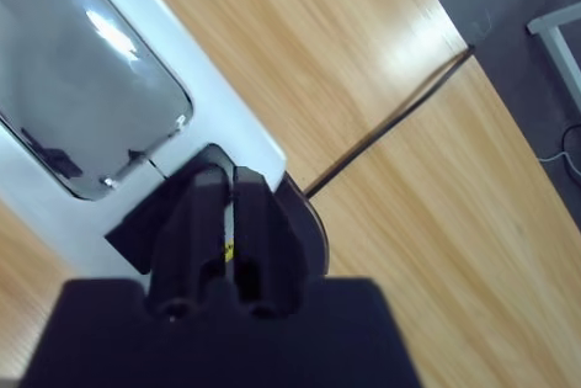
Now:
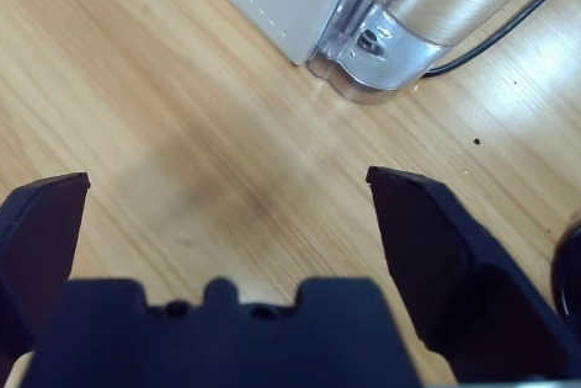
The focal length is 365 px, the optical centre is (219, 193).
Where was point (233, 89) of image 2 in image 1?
[61, 267]
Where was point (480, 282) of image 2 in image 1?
on the gripper
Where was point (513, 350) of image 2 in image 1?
on the gripper
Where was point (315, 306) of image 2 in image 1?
on the gripper
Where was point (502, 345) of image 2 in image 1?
on the gripper
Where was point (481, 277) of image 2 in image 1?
on the gripper
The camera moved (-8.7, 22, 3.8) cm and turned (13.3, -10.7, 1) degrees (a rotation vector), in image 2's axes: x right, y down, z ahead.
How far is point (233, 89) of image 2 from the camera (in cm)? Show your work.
Same point in image 1: (61, 267)
Lens distortion: small
Corrected for the turn = (61, 267) rotated by (-13.3, 10.7, -1) degrees = (130, 356)
Disparity in y = 356 - 89 = 267 px
Pixels from centre = 356 - 193 = 163 px
Depth = (focal length * move down - pixels from centre * move ahead) / disparity = (365 * 22 - 163 * 3.8) / 267 = (8030 - 619.4) / 267 = 7410.6 / 267 = 27.8 cm
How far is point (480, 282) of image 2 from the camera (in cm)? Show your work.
Same point in image 1: it moves with the camera, so can't triangulate
Estimated depth ≈ 7.4 cm
